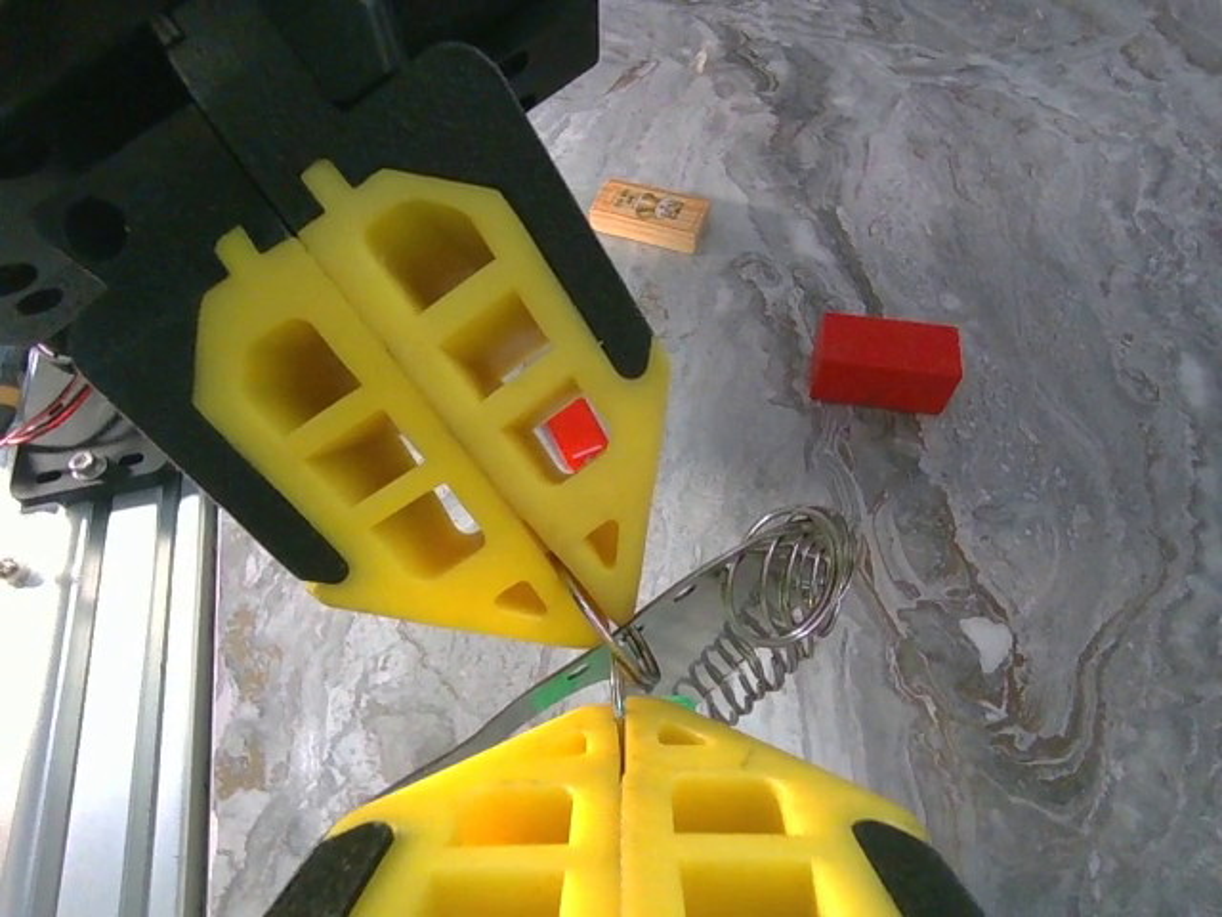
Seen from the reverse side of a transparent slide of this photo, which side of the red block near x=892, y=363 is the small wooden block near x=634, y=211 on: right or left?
right
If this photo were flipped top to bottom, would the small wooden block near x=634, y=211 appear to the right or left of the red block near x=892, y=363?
left
